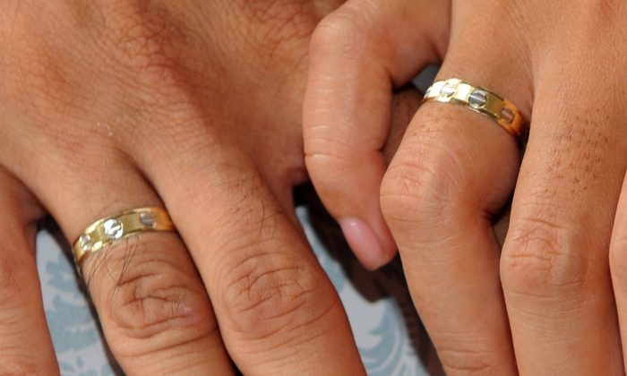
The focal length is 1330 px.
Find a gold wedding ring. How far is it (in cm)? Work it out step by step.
Location: (120, 229)
Opposite edges: (73, 247), (167, 212)
Span in pixels = sqrt((167 - 73)^2 + (247 - 212)^2) = 100 px
True span ≈ 2.0 cm
Depth = focal length * true span / span in pixels = 1330 * 2.0 / 100 = 26.6 cm
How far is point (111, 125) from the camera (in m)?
0.274
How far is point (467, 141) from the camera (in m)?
0.248
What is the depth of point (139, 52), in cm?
28.0
